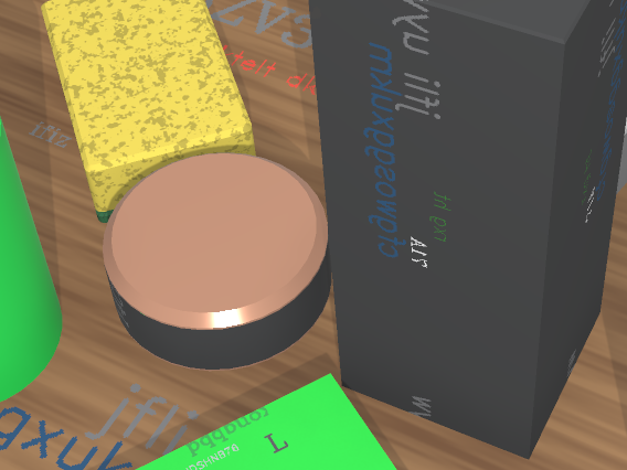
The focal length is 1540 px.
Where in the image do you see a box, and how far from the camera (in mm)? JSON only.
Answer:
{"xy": [470, 175], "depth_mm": 442}

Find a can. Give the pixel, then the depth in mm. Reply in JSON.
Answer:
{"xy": [219, 260], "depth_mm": 563}

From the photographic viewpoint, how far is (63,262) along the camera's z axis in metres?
0.613

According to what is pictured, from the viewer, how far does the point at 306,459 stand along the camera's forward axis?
0.533 meters

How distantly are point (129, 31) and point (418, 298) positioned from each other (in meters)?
0.212

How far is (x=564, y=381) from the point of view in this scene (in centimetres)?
55.7

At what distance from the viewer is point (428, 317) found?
0.506 m

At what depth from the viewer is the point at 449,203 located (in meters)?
0.456

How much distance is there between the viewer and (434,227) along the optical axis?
469 mm

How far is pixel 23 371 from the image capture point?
56.9 cm

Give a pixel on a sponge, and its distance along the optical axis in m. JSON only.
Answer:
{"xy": [144, 81], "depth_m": 0.627}

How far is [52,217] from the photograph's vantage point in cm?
62.8

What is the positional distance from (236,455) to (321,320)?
0.242 ft

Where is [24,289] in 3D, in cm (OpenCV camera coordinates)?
(-10.3, 2.0, 54.7)

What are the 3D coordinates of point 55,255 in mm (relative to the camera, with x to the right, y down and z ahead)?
(-103, 8, 615)
